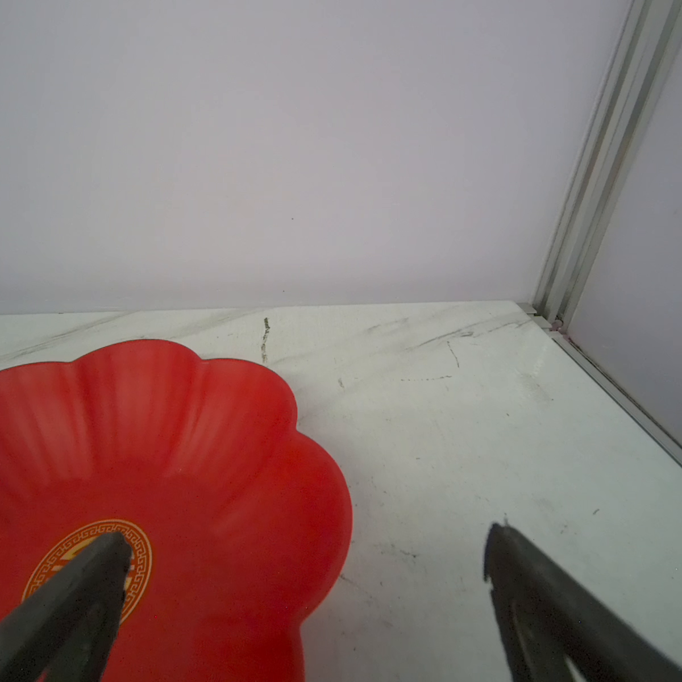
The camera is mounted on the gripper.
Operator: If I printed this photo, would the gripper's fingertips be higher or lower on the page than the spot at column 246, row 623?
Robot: Higher.
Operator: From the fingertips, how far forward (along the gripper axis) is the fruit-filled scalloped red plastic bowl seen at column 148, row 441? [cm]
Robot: Around 13.3 cm.
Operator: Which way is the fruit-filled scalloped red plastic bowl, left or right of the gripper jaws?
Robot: Left.
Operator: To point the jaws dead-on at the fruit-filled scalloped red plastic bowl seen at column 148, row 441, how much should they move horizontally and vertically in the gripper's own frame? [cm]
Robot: 9.9 cm left, 8.8 cm down.
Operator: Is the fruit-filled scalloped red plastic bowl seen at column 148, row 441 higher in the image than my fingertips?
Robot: Yes.
